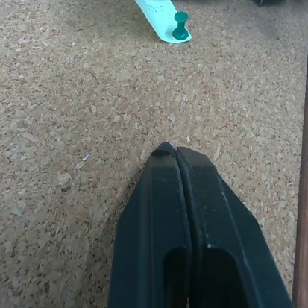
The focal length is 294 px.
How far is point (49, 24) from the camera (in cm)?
13.3
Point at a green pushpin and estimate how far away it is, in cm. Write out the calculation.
Position in the image: (180, 23)
Opposite edges: (180, 12), (180, 40)
Size in pixels = 40 - 12 = 28 px
Real size ~ 1.3 cm
Distance from the camera = focal length * real size / size in pixels = 294 * 1.3 / 28 = 13.7 cm
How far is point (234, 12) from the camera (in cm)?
17.3
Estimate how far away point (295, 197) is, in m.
0.11
